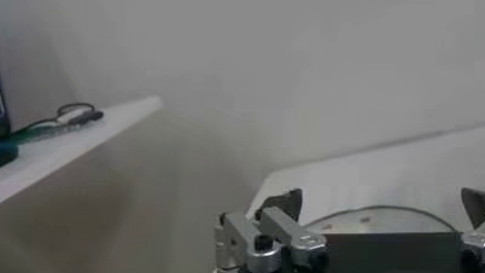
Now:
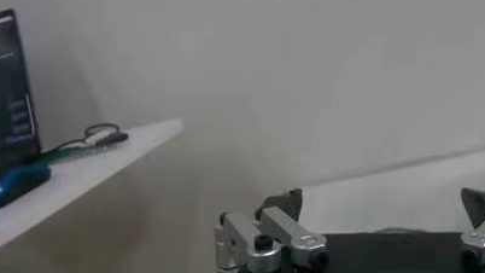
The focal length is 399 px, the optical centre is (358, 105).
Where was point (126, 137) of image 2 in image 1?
[101, 115]
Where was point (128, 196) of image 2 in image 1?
[107, 178]
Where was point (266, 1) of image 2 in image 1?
out of view
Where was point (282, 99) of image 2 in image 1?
[265, 77]
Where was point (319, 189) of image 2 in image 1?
[303, 172]
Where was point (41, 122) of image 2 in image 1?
[10, 101]
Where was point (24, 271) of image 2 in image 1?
[0, 257]
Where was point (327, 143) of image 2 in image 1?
[311, 122]
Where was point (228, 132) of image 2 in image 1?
[209, 111]
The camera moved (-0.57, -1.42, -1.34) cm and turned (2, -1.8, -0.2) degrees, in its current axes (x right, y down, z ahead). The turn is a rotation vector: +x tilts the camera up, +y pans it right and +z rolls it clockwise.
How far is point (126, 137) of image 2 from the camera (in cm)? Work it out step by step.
In image 1: (101, 115)
Lens distortion: small
Without the rotation = (101, 115) rotated by (-2, 1.8, 0.2) degrees = (118, 128)
Disparity in y = 128 - 137 = -9 px, too small to triangulate
Depth ≈ 61.3 cm
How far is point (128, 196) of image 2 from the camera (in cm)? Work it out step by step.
In image 1: (107, 178)
Lens distortion: small
Without the rotation = (107, 178) rotated by (-2, 1.8, 0.2) degrees = (122, 190)
Disparity in x = 122 - 128 = -6 px, too small to triangulate
Depth ≈ 84.6 cm
